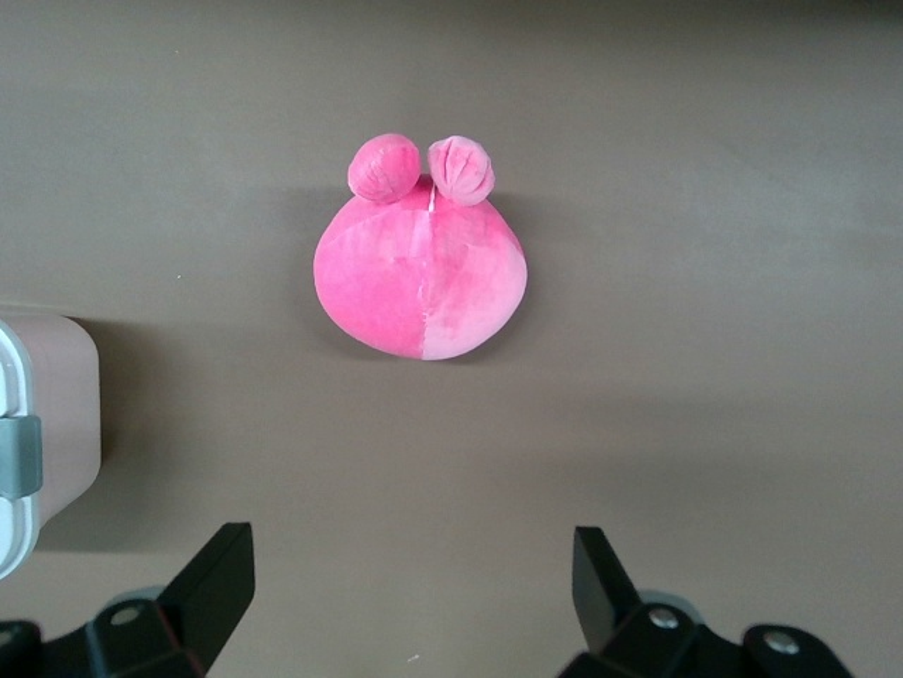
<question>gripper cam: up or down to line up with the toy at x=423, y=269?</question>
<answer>Up</answer>
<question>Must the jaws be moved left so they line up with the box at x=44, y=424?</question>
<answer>Yep</answer>
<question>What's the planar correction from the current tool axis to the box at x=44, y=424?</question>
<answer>13.1 inches to the left; 1.7 inches down</answer>
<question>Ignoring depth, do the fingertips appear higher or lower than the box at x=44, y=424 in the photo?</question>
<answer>Lower</answer>
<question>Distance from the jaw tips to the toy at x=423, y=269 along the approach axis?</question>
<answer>About 10.9 inches</answer>
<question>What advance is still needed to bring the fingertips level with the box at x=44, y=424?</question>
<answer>About 11.5 inches</answer>
